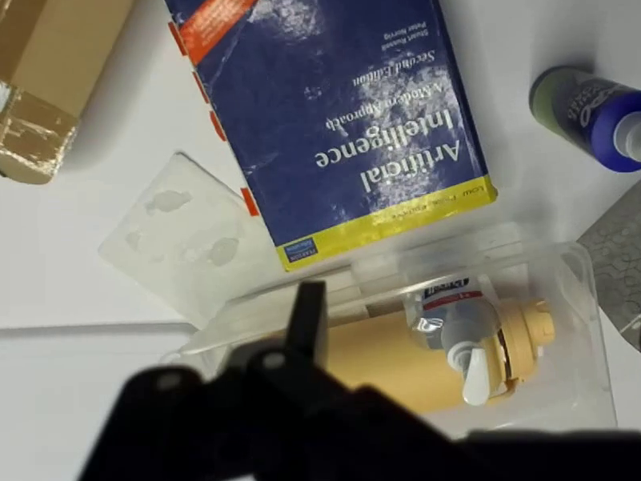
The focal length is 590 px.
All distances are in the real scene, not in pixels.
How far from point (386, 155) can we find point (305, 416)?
375mm

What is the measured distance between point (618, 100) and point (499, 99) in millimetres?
145

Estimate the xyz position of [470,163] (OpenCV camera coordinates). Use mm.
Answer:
(118, -60, 452)

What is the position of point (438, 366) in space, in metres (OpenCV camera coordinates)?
(0.096, 0.102, 0.468)

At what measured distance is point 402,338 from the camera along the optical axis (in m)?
0.478

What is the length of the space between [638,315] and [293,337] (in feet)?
1.189

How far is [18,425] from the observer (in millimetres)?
611

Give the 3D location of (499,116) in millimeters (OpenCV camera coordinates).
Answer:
(151, -104, 482)

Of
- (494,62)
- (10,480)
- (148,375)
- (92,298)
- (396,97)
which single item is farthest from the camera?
(10,480)

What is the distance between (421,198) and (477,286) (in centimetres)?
8.3

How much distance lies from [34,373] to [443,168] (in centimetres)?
43.1

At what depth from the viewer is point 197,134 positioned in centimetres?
49.7

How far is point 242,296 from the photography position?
0.552 m

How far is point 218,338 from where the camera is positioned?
20.93 inches

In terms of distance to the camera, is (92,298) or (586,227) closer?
(586,227)

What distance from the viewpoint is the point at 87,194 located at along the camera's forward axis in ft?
1.707

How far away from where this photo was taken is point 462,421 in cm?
55.6

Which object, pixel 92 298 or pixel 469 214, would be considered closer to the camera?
pixel 469 214

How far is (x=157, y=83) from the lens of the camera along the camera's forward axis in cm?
48.2

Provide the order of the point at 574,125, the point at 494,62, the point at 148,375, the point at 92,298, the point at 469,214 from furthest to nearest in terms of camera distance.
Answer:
the point at 92,298
the point at 469,214
the point at 494,62
the point at 574,125
the point at 148,375

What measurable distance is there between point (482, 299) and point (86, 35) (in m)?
0.338

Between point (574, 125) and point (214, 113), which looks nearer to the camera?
point (574, 125)

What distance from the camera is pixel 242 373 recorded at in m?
0.118
